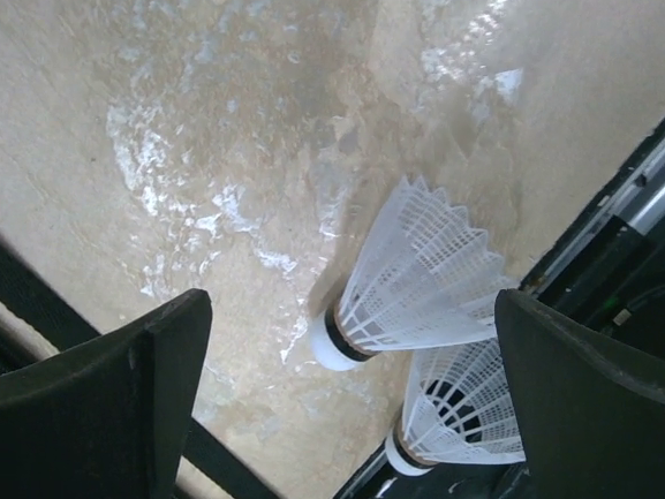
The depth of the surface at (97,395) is nine centimetres.
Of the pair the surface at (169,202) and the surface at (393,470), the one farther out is the surface at (393,470).
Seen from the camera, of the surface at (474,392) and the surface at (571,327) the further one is the surface at (474,392).
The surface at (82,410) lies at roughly eight centimetres from the camera.
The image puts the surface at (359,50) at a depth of seventeen centimetres.
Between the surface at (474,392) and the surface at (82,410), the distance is nineteen centimetres.
